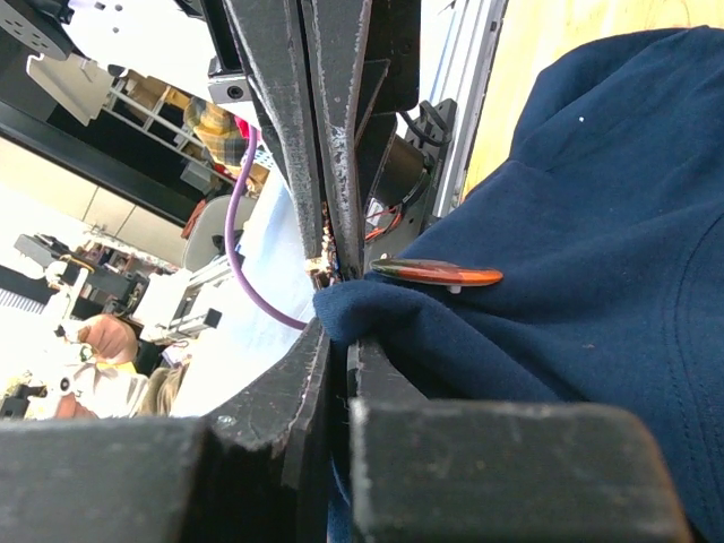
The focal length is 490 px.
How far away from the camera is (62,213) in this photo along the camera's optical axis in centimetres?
395.9

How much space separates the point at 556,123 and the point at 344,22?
0.237 m

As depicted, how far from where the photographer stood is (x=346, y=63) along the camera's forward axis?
12.5 cm

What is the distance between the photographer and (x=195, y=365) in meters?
0.826

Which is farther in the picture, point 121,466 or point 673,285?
point 673,285

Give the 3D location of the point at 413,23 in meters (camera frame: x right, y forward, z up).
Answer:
(0.017, 0.159, 0.082)

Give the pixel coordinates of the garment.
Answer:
(524, 341)

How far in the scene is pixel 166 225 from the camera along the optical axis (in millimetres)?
4107

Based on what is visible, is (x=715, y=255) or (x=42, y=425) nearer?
(x=42, y=425)

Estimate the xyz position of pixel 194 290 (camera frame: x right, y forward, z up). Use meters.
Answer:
(-0.355, 1.028, -0.039)

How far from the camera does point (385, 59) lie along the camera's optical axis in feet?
0.532

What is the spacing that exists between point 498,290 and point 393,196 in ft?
0.874

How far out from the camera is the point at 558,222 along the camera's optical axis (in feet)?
0.915

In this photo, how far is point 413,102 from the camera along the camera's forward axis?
18.2 centimetres

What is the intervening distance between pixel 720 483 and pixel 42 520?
0.163 metres

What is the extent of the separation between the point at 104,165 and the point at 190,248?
2905 mm

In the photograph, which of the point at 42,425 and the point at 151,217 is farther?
the point at 151,217

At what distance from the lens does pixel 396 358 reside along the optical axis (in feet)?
0.412
